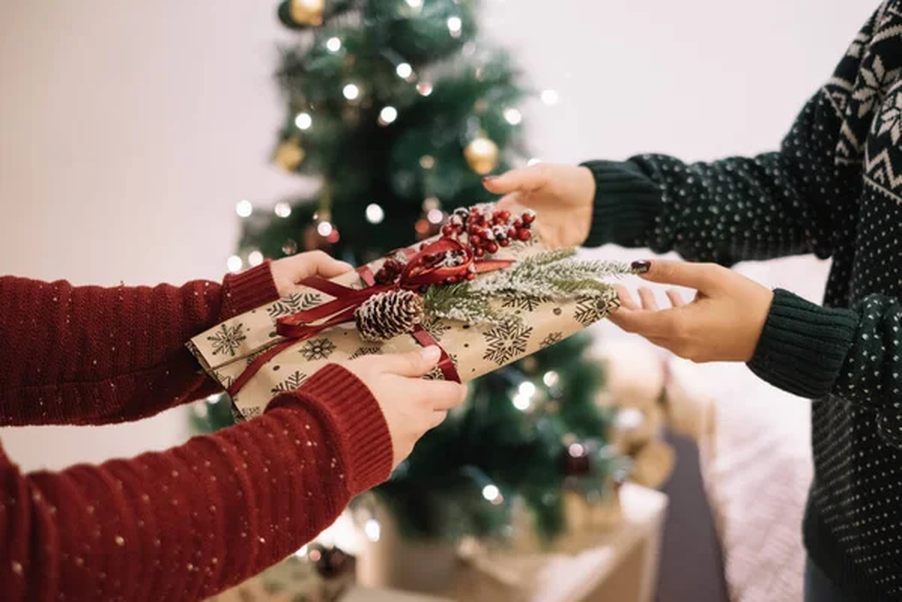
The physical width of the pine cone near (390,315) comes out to 3 cm.
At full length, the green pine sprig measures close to 17 cm.
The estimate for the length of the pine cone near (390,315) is 5 cm.
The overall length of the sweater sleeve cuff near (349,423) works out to 9 cm.
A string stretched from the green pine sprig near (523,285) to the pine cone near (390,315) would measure 12 cm.
